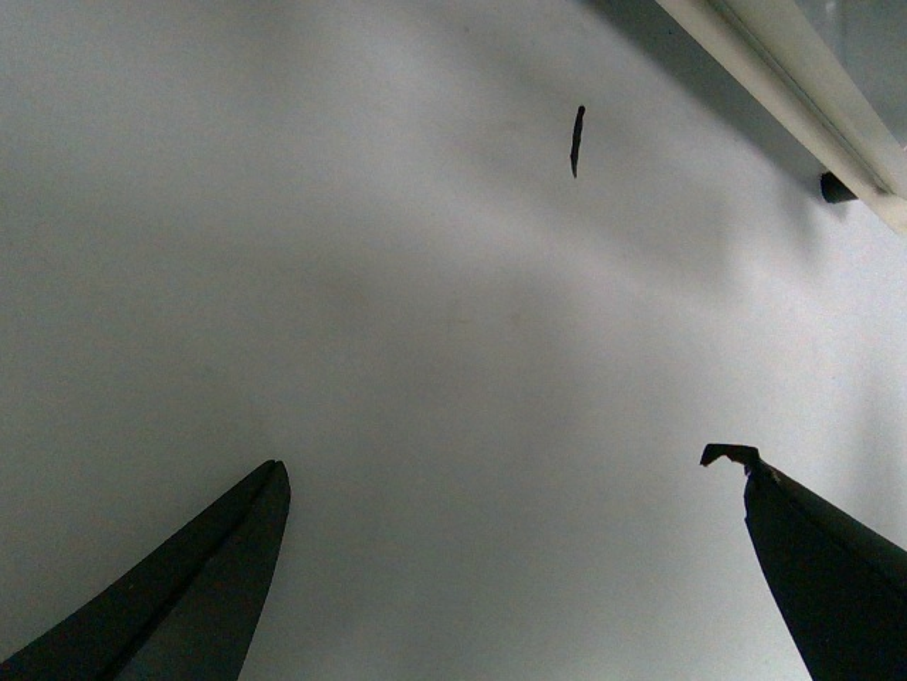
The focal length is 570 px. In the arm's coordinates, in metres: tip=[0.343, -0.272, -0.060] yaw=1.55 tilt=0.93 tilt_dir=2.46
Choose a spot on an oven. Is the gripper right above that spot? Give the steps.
Oven: at (800, 78)
Going straight down, the gripper lands at: (419, 462)
Offset right in the image ≈ 0.106 m
Offset up in the image ≈ 0.115 m
Image right, in the arm's axes = (cos(yaw), sin(yaw)) = (cos(1.55), sin(1.55)) = (0.021, 1.000)
Image up, in the arm's axes = (-sin(yaw), cos(yaw)) = (-1.000, 0.021)
Move = offset right * image right + offset up * image up = 0.106 * (0.021, 1.000) + 0.115 * (-1.000, 0.021) = (-0.113, 0.108) m
New position = tip + move = (0.343, -0.272) + (-0.113, 0.108) = (0.230, -0.164) m
Distance to move = sqrt((-0.113)^2 + 0.108^2) = 0.156 m
Lined up (within 0.02 m)? 0.156 >= 0.02, so no
